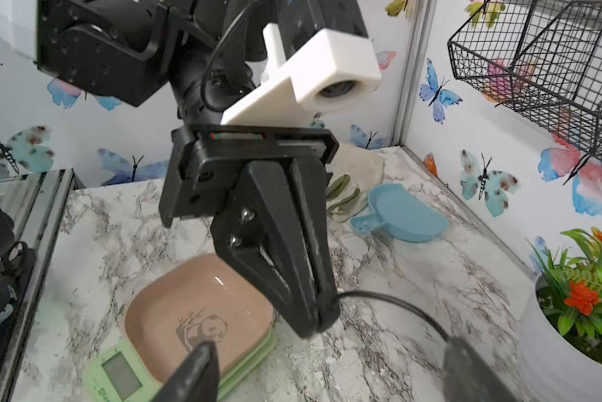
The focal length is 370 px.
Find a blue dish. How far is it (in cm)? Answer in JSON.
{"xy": [400, 215], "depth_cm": 67.6}
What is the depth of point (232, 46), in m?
0.21
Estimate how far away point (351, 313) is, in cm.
50.9
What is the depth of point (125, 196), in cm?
66.6
